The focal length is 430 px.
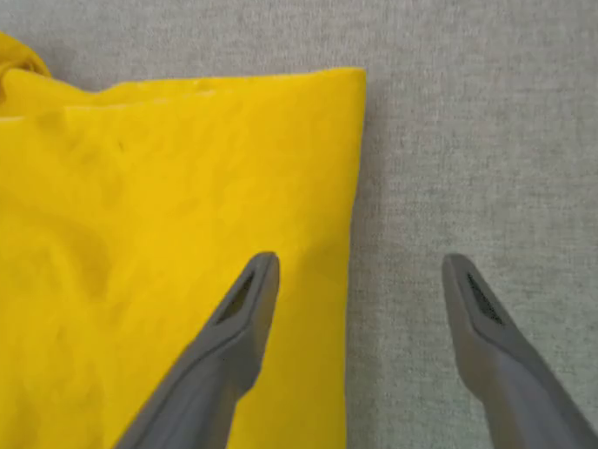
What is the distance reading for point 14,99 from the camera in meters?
0.180

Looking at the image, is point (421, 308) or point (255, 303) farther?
point (421, 308)

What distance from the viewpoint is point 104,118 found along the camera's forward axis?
0.152 metres

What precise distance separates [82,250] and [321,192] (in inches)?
3.13

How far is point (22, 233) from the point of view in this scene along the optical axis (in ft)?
0.494

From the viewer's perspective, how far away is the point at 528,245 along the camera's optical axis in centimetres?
12.3

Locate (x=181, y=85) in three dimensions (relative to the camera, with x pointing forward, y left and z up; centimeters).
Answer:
(16.0, 4.2, 5.0)

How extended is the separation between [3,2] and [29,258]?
0.537 ft

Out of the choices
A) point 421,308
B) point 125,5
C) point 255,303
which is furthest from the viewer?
point 125,5

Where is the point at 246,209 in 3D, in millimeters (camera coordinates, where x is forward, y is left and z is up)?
(132, 16, 5)

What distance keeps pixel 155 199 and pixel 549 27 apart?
0.141 m

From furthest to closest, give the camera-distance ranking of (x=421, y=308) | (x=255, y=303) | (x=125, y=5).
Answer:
1. (x=125, y=5)
2. (x=421, y=308)
3. (x=255, y=303)

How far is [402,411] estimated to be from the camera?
132 mm

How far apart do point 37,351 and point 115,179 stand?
5.9 centimetres

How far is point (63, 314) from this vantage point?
14.6 centimetres

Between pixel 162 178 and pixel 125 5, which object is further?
pixel 125 5

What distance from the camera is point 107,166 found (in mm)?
150

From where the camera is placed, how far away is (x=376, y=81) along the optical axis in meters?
0.148

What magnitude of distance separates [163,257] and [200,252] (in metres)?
0.013

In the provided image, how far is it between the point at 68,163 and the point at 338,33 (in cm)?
10.4

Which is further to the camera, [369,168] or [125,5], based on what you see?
[125,5]

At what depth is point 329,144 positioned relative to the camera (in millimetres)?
129

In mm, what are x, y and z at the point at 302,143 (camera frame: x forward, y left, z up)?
(130, -1, 25)
